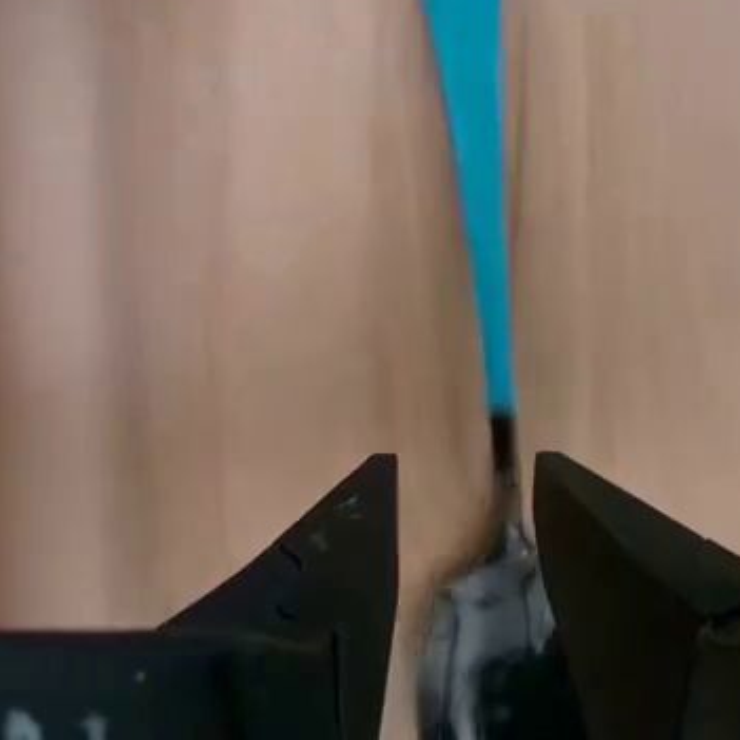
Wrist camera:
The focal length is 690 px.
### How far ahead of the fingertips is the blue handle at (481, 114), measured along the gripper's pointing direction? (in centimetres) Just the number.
3.2

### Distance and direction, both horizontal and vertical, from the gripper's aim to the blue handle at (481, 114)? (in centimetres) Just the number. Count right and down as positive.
0.3, -5.6

